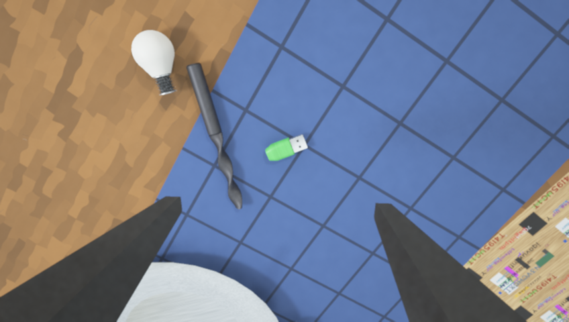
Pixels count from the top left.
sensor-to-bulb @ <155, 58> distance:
21.8 cm.
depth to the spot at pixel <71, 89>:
25.4 cm.
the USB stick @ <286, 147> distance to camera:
25.4 cm.
